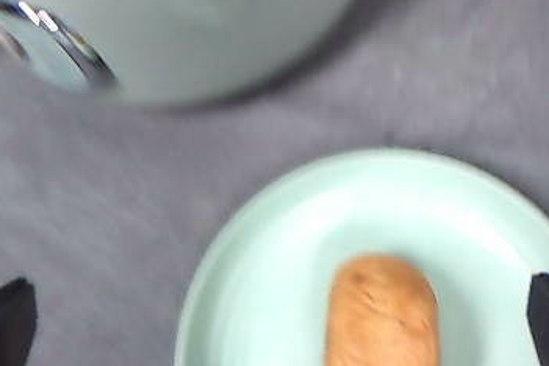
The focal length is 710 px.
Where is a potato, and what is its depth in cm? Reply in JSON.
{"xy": [382, 351], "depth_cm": 30.2}
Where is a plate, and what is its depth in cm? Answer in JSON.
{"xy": [249, 343], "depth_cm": 35.6}
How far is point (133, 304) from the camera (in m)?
0.389
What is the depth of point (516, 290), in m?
0.339
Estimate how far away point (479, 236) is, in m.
0.353
